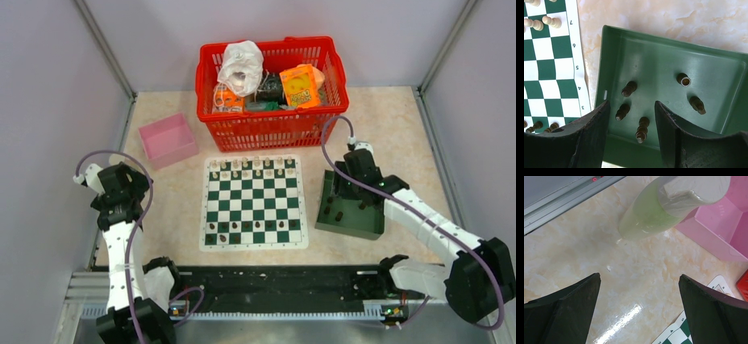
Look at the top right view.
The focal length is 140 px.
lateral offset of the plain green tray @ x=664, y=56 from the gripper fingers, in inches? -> right by 1.9
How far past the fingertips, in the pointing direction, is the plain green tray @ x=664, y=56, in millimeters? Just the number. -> 88
